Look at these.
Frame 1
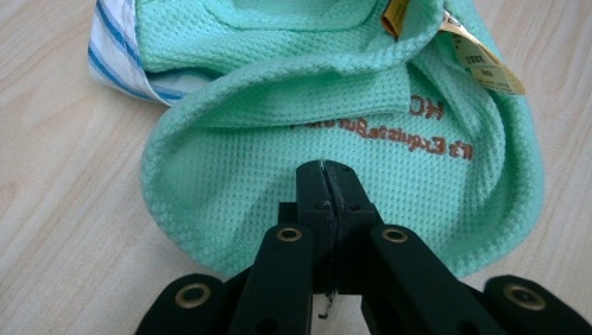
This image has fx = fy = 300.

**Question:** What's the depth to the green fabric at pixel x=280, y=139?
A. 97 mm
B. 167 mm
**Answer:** A

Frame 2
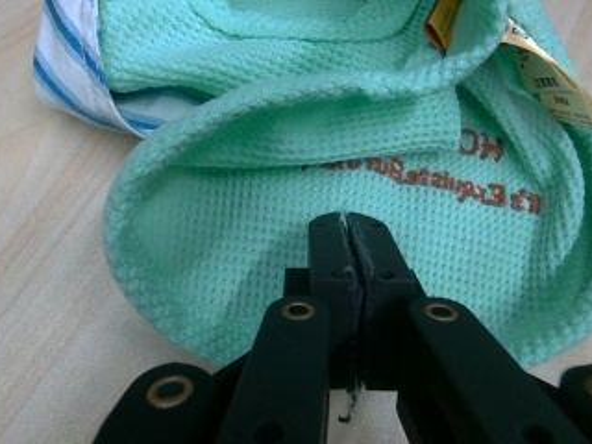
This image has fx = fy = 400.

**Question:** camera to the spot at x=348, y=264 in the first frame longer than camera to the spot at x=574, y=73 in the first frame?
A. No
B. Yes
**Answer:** A

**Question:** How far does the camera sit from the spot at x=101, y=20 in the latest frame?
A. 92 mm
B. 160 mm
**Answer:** A

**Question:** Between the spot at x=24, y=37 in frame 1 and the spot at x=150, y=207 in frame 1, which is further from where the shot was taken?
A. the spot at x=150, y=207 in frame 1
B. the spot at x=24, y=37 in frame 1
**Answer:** B

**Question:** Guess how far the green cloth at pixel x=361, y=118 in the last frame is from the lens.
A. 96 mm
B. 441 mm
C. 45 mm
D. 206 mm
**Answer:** A

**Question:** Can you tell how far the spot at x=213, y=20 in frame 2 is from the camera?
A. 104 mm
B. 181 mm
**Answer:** A

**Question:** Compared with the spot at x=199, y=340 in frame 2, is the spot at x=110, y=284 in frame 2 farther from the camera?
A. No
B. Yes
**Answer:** B

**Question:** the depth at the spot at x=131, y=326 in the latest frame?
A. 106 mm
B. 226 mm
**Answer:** A

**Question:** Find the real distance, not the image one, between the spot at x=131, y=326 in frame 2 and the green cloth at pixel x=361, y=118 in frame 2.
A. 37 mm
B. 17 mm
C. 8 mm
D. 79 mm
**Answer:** D

